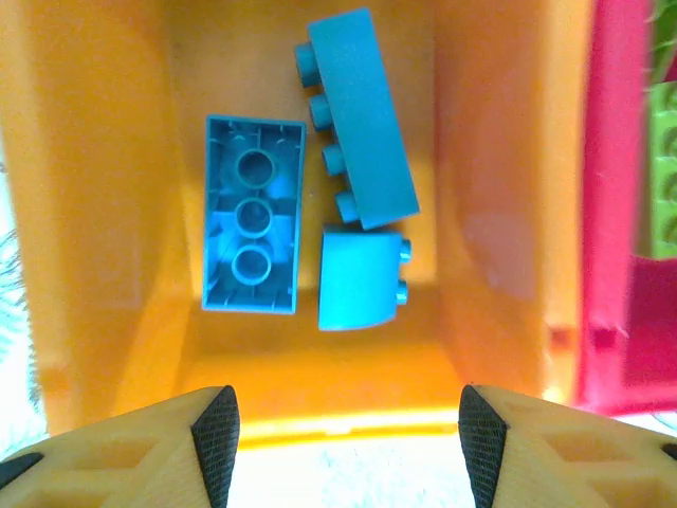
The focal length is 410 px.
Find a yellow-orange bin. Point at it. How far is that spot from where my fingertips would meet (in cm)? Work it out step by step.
Where the fingertips would meet: pixel (350, 405), depth ≈ 9.4 cm
Yellow-orange bin: pixel (113, 84), depth ≈ 11.0 cm
Ahead = object depth − fingertip depth = 11.0 − 9.4 = 1.6 cm
Right of the fingertips ≈ -6.3 cm
Down from the fingertips ≈ -8.0 cm
Straight-line distance = √(ahead² + right² + down²) = √(1.6² + (-6.3)² + (-8.0)²) = 10.3 cm
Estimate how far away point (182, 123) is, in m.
0.150
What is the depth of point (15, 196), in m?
0.081
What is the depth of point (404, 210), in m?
0.127
